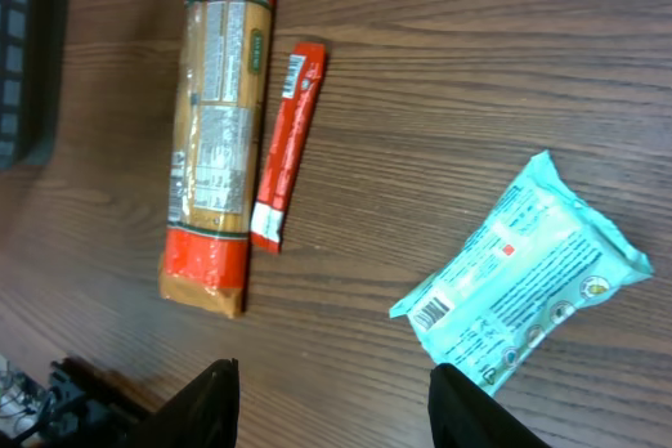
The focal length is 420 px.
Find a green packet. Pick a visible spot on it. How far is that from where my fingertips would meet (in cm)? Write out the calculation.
Where the fingertips would meet: pixel (336, 383), depth ~ 9.5 cm
Green packet: pixel (549, 259), depth ~ 20.6 cm
Ahead = object depth - fingertip depth = 20.6 - 9.5 = 11.1 cm
Right of the fingertips ~ 10.5 cm
Down from the fingertips ~ -2.0 cm
Total distance = sqrt(ahead**2 + right**2 + down**2) = sqrt(11.1**2 + 10.5**2 + (-2.0)**2) = 15.4 cm
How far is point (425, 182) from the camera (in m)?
0.269
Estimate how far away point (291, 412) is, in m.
0.325
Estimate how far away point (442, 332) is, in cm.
24.2
